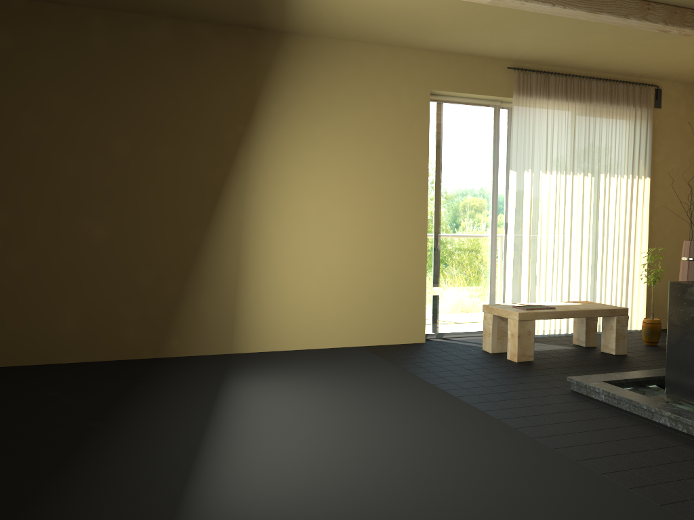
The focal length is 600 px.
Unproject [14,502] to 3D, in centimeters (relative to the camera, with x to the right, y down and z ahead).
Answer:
(-125, 95, 226)

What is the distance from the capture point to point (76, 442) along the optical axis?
2.90 m

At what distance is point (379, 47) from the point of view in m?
5.27

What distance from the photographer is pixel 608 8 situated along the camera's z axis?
13.3ft

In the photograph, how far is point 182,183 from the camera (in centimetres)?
475

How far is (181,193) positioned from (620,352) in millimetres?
3885

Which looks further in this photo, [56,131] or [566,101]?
[566,101]

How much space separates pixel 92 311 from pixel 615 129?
17.1 ft

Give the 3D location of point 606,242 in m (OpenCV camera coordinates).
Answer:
(2.67, -0.08, 6.17)

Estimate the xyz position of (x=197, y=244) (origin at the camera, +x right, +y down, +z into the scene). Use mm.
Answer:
(-1197, -54, 4814)

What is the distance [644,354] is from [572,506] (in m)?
3.32

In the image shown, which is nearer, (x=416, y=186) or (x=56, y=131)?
(x=56, y=131)

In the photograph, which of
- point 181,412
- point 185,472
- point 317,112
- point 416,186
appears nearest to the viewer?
point 185,472

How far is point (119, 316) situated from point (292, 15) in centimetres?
266

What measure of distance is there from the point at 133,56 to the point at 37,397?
257 centimetres

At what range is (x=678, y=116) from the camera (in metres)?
6.46

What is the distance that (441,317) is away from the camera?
19.0 feet

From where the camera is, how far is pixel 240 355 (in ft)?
16.1

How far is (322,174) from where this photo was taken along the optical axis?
5.14 meters

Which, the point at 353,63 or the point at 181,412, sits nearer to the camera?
the point at 181,412

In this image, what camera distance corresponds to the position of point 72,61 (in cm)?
445

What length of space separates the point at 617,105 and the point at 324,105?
10.3 ft

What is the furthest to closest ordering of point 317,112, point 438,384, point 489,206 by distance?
point 489,206
point 317,112
point 438,384
